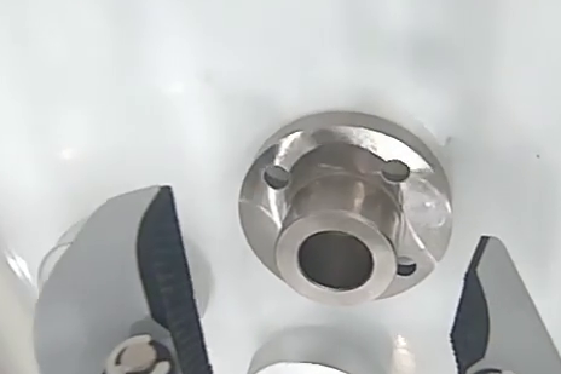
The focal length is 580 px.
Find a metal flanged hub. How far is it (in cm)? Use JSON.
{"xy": [343, 213], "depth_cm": 13.3}
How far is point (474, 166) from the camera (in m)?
0.15
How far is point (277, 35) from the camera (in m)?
0.13
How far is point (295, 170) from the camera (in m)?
0.14
